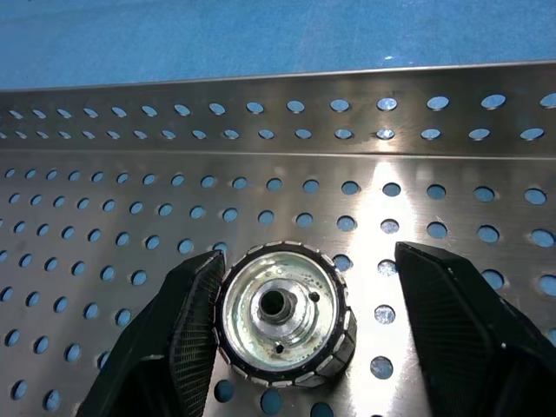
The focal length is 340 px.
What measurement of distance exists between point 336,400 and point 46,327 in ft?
0.375

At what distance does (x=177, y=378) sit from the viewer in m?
0.066

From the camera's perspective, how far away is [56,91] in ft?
0.480

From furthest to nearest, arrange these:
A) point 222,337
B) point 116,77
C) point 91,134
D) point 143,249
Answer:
1. point 116,77
2. point 91,134
3. point 143,249
4. point 222,337

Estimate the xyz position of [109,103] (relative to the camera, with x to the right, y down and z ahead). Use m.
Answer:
(-0.073, -0.046, 0.146)

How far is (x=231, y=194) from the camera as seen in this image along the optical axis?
0.474ft

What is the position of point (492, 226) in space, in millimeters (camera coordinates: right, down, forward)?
(72, 5, 114)

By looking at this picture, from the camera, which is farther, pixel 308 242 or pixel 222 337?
pixel 308 242

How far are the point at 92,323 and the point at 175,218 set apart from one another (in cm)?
5.1

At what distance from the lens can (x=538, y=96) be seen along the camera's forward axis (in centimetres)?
10.2

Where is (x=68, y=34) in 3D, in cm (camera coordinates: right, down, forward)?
(-15.1, -12.8, 24.4)

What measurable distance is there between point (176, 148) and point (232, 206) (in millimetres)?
44

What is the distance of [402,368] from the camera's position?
0.098 metres

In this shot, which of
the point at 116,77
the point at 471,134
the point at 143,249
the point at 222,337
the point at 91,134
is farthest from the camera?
the point at 116,77

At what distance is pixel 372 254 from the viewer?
0.387 feet

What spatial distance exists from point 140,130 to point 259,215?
0.071 meters

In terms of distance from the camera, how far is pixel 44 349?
0.130 meters

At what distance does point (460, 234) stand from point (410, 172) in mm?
30

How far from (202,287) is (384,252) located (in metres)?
0.063

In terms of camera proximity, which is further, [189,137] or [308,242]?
[189,137]

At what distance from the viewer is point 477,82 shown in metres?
0.103

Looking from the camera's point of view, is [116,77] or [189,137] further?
[116,77]

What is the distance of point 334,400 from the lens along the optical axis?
9.8cm
